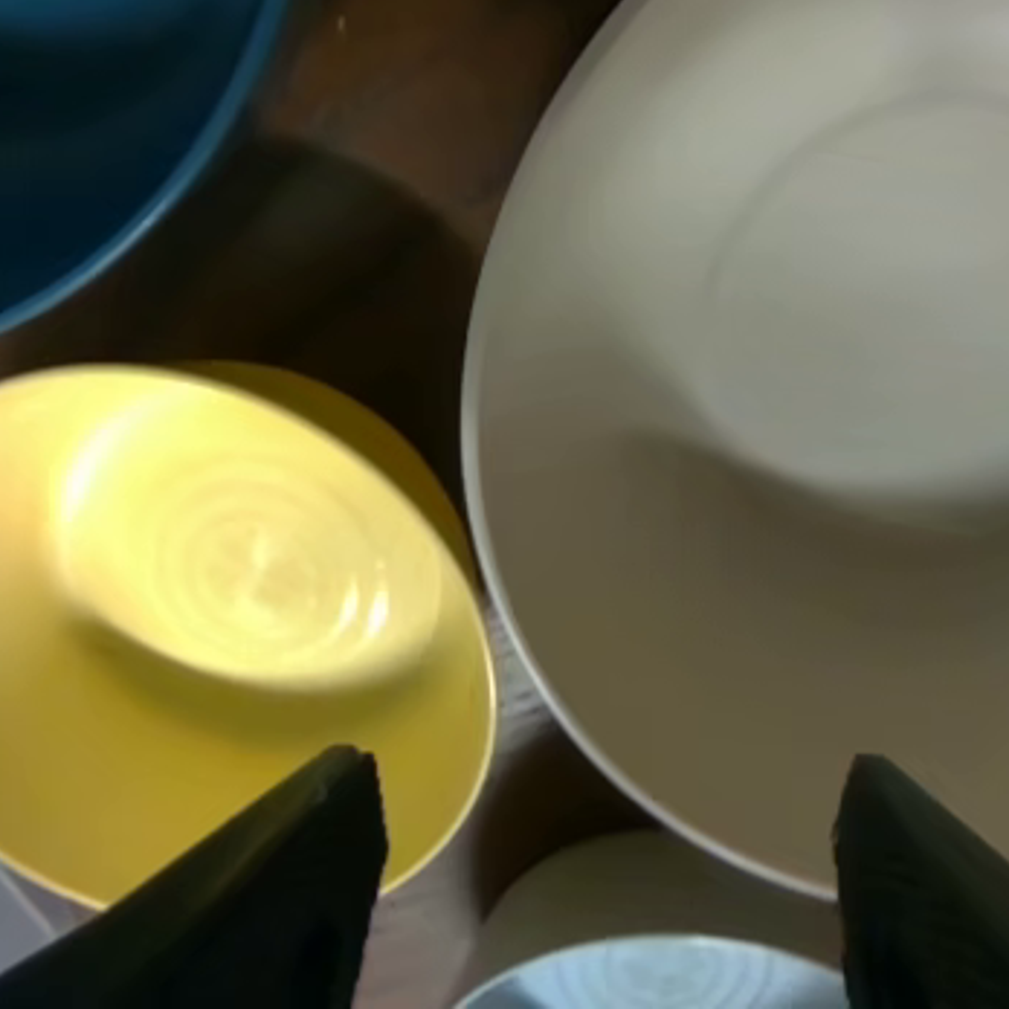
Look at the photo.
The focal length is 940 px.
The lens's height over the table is 18.9 cm.
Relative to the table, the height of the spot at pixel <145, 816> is 2.6 cm.
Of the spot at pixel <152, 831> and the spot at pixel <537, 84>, the spot at pixel <537, 84> is lower.
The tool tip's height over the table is 11.4 cm.
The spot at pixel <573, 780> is 0.0 cm above the table.
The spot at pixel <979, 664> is 1.7 cm above the table.
